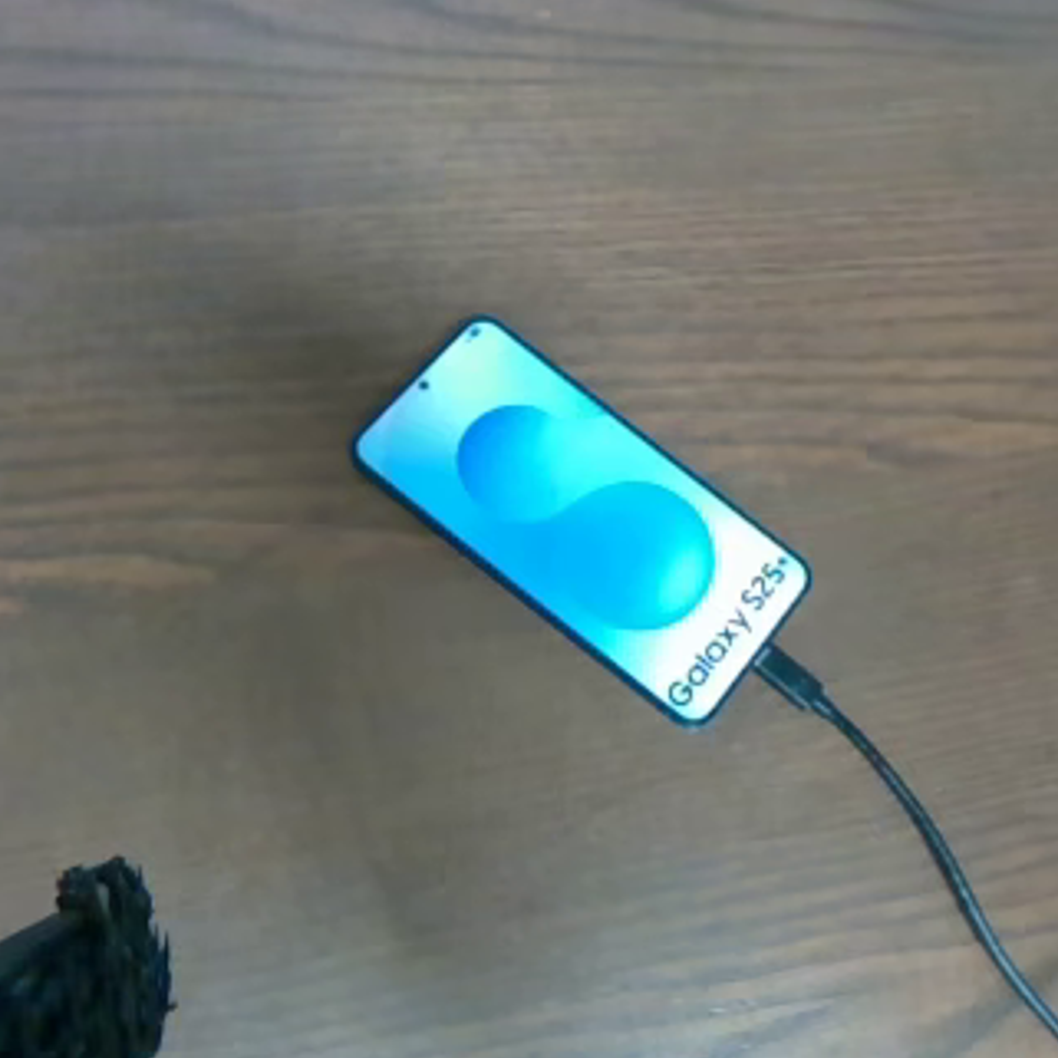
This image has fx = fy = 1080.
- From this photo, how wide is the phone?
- 2.9 inches
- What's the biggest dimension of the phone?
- 6.1 inches
